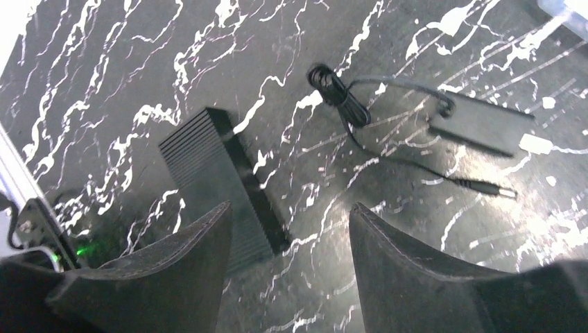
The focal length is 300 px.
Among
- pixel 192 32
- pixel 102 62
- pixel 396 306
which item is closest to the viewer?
pixel 396 306

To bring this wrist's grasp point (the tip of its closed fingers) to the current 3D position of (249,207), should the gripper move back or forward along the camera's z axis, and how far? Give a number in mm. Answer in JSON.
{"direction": "forward", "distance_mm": 94}

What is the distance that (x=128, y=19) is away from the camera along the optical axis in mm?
322

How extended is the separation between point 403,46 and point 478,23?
0.155 feet

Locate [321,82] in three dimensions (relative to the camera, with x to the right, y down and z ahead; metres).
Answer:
(0.016, -0.053, 0.183)

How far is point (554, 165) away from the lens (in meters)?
0.185

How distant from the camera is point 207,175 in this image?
25.8cm

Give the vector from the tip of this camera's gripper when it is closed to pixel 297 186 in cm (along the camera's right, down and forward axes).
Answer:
(0.4, -0.4, 10.5)

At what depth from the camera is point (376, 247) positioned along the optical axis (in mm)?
97

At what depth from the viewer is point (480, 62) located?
0.198 m

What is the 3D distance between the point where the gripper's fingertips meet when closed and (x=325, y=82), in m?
0.080

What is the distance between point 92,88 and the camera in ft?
1.151

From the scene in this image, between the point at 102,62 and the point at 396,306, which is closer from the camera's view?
the point at 396,306

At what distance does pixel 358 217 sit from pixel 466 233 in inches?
4.95

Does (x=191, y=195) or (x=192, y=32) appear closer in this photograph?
(x=191, y=195)

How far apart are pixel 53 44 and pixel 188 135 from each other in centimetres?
27.0

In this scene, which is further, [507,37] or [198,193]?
[198,193]

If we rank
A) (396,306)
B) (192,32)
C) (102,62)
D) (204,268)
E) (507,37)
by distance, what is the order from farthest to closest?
1. (102,62)
2. (192,32)
3. (507,37)
4. (204,268)
5. (396,306)

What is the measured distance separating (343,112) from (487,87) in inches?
3.78

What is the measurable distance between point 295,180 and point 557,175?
0.177m

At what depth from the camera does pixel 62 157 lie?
14.95 inches

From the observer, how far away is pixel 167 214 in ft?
1.030

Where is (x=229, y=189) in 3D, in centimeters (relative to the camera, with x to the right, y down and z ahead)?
(-5.4, 1.6, 25.0)

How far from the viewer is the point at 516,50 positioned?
0.190 metres

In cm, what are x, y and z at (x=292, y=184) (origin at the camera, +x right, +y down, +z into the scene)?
(-0.2, 1.2, 25.6)

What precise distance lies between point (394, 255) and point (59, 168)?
1.474ft

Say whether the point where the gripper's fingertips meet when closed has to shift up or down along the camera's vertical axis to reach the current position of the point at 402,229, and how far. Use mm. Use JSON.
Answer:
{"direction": "down", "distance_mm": 25}
